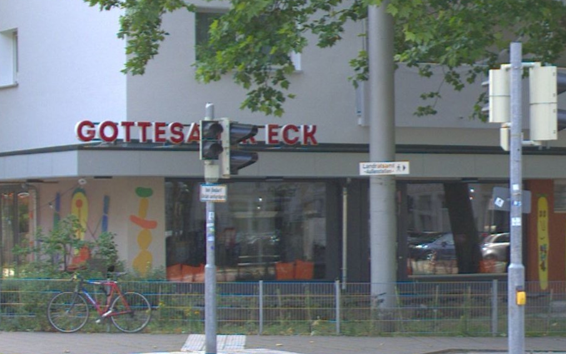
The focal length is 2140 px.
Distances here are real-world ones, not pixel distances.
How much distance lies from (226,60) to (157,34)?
237cm

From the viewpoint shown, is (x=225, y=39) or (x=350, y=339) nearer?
(x=350, y=339)

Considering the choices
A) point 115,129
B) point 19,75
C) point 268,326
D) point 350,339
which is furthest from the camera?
point 19,75

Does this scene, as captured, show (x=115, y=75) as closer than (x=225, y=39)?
No

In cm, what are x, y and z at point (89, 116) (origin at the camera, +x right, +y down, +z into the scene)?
(-420, -129, 4670)

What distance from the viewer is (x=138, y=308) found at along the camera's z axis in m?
34.8

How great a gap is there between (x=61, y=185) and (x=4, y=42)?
4955 millimetres

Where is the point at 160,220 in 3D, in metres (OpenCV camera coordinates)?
(-2.52, 0.89, 44.08)

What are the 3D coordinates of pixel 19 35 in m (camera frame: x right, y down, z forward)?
(-6.16, -3.29, 50.50)

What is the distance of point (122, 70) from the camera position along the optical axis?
45.1m

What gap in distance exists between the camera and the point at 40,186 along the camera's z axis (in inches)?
1960

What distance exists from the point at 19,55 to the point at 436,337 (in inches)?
790

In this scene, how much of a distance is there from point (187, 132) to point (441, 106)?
655 cm

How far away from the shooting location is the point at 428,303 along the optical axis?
40122 millimetres

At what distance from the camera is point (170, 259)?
4415 centimetres

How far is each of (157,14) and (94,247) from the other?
10185mm

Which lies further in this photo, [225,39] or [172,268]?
[172,268]

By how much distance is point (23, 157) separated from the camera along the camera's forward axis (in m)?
44.9

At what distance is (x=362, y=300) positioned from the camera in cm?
3967

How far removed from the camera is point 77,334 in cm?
3328

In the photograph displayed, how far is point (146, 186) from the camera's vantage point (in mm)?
43982

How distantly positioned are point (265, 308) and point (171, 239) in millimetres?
6000

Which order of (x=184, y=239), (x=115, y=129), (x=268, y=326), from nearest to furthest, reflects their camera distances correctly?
(x=268, y=326) → (x=115, y=129) → (x=184, y=239)
